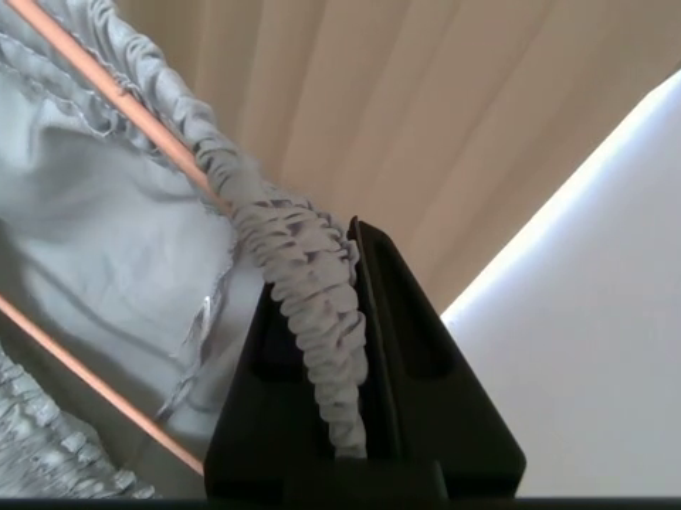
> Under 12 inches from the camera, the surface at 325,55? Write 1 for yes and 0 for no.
0
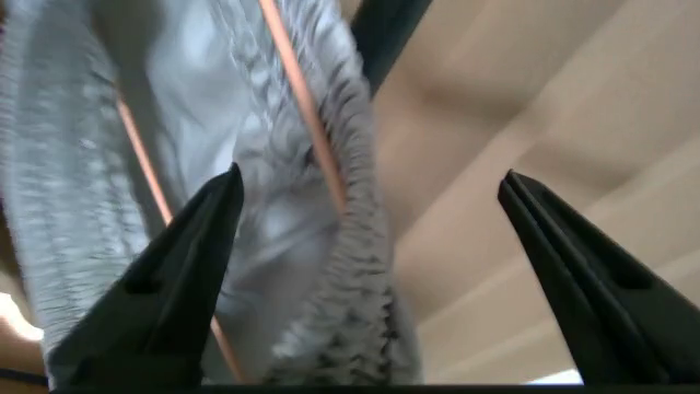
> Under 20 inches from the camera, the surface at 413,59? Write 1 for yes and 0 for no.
1
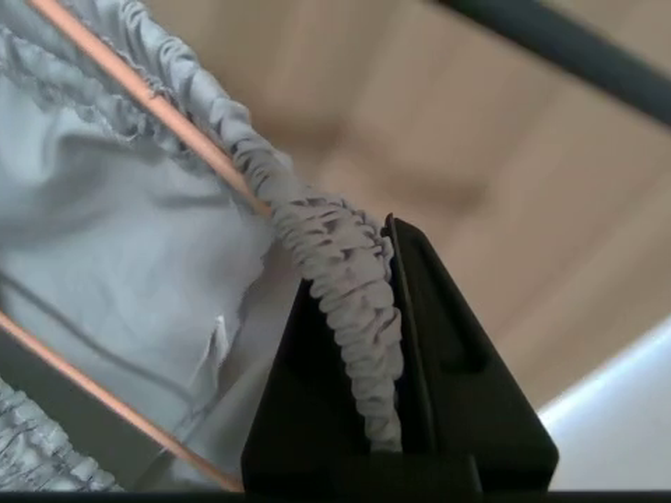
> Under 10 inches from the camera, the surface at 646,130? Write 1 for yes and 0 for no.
0
